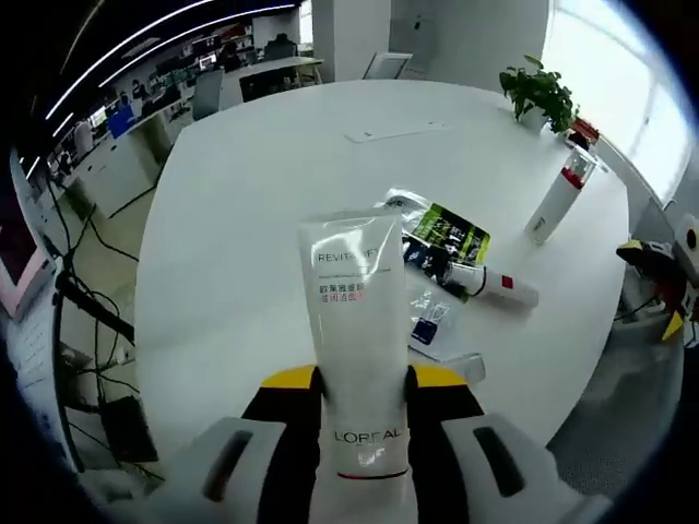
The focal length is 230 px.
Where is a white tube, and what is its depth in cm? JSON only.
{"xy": [351, 250], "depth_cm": 9.4}
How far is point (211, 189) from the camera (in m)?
0.349
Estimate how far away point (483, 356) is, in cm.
19.8
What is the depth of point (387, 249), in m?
0.095
